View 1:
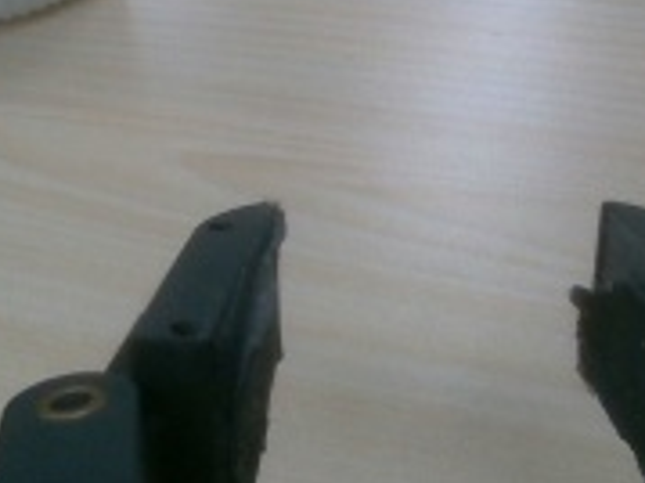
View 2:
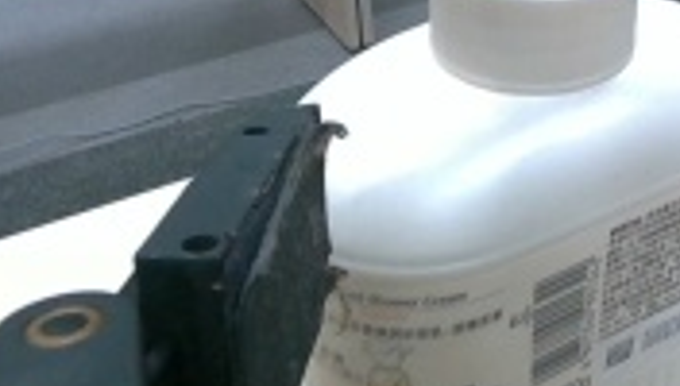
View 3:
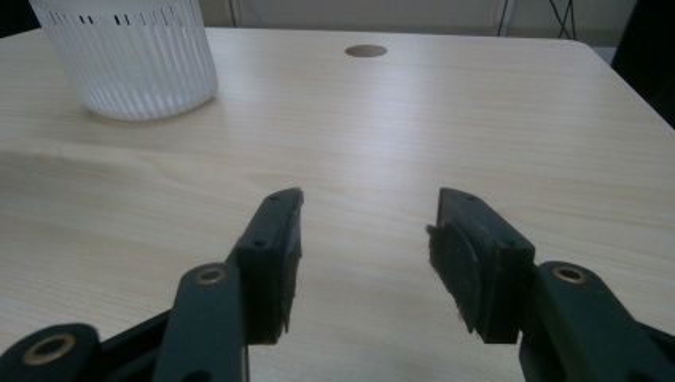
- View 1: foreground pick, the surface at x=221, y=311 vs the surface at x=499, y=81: The surface at x=221, y=311.
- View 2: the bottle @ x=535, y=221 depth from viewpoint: 129 mm.
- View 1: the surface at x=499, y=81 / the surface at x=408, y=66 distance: 29 mm.
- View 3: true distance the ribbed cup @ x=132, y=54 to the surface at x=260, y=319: 240 mm.
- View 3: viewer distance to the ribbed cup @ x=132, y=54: 239 mm.
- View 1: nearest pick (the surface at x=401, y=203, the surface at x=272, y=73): The surface at x=401, y=203.
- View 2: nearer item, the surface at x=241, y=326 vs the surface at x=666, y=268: The surface at x=241, y=326.
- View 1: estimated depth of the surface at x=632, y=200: 192 mm.
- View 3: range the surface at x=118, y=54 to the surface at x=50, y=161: 94 mm.
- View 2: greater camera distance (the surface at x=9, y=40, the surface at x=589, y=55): The surface at x=9, y=40.
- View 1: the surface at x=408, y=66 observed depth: 247 mm.
